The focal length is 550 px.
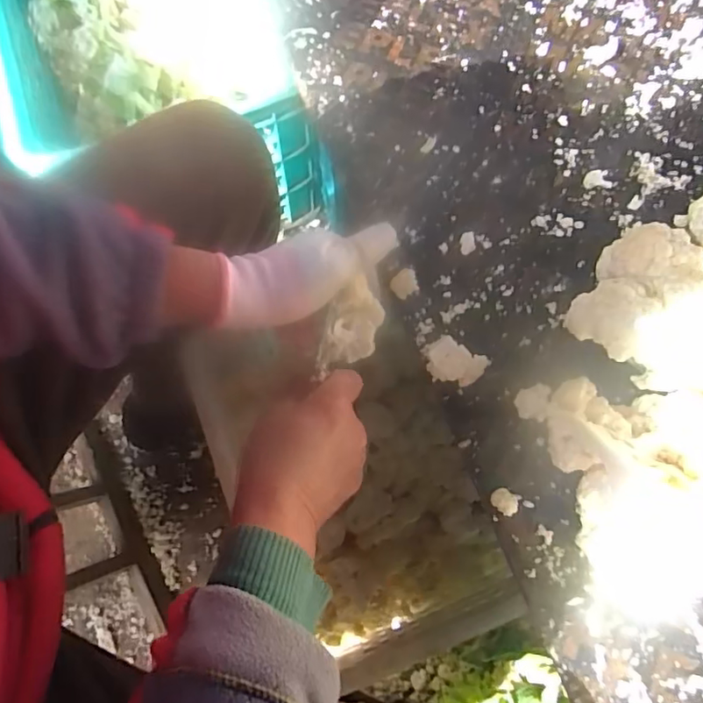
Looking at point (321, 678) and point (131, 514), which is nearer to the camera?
point (321, 678)

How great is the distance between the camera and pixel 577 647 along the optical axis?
37.0cm

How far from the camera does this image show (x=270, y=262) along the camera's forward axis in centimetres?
35.2

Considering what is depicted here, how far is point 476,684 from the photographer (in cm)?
64.2

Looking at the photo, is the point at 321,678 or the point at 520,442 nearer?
the point at 321,678

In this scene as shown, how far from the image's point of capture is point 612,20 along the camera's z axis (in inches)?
21.35

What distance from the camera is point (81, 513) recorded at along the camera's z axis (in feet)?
2.414

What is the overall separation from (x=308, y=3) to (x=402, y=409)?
0.439 metres

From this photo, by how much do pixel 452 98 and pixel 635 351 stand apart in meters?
0.305

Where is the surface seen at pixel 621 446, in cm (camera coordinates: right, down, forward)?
(17.1, 6.0, 34.7)

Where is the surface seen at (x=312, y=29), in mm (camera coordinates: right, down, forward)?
(-39, -318, 542)

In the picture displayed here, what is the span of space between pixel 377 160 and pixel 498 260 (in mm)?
143

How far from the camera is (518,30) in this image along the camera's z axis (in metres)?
0.547

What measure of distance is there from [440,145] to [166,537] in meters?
0.590

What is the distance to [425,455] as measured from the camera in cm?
63.8

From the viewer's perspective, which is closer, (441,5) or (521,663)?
(441,5)

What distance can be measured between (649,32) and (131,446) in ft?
2.565

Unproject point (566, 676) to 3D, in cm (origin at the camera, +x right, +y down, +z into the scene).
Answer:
(14.4, 21.7, 36.7)

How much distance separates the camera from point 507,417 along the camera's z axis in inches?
16.56

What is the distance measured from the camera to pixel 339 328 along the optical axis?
397 millimetres

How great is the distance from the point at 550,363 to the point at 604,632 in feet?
0.621

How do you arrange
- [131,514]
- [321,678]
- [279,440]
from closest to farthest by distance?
[321,678] → [279,440] → [131,514]

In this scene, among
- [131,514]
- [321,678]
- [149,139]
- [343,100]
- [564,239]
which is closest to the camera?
[321,678]
